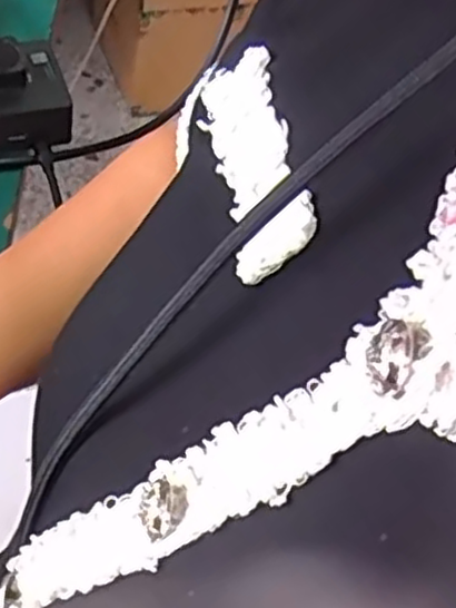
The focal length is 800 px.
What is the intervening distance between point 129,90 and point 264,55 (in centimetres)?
146.1

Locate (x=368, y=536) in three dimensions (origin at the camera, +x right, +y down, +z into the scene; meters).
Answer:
(0.028, 0.047, 0.169)

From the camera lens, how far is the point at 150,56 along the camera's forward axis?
5.436ft

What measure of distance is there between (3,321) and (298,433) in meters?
0.187

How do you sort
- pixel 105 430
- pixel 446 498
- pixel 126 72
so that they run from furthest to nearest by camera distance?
1. pixel 126 72
2. pixel 105 430
3. pixel 446 498

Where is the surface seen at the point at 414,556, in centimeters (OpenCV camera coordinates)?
(3.5, 4.8, 16.2)

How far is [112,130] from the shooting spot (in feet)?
5.853

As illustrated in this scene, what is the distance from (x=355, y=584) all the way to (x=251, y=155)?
129 mm

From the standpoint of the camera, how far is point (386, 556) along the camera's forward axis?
0.166 m

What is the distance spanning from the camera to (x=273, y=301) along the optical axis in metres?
0.224

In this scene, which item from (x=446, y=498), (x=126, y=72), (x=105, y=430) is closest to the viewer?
(x=446, y=498)

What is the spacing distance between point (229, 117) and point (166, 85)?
1.503m

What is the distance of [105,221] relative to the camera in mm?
376

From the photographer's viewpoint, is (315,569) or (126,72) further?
(126,72)

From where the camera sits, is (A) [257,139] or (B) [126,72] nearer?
(A) [257,139]

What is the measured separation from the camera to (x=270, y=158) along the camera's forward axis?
24.1 centimetres

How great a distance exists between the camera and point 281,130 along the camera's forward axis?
9.54 inches

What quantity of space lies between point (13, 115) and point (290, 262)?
0.344 m

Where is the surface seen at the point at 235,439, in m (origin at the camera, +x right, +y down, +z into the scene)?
(0.001, 0.033, 0.201)

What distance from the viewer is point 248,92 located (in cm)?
25.9

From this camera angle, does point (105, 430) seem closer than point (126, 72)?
Yes

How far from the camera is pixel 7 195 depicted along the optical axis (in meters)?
0.502
